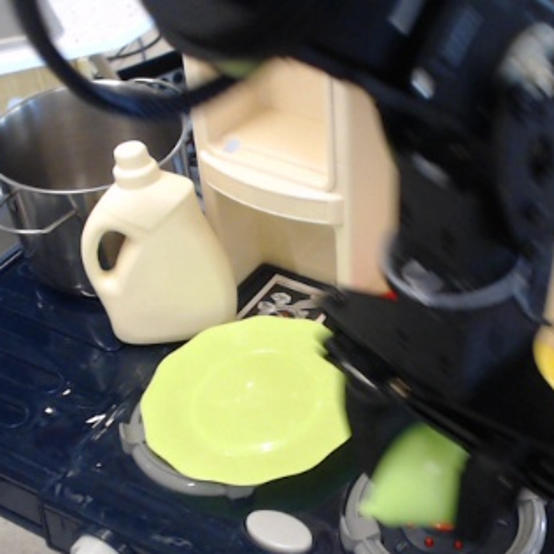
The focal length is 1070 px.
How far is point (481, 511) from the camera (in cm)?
34.2
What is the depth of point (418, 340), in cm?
31.5
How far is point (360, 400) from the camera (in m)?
0.351
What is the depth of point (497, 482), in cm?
32.7
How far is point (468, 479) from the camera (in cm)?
33.5
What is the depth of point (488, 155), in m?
0.270
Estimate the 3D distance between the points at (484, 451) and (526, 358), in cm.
3.2
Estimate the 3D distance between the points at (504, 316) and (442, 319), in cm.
2.2
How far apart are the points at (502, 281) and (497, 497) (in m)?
0.075
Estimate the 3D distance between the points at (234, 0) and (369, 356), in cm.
18.5
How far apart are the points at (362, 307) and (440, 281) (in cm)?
6.3
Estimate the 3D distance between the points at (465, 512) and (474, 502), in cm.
1.0
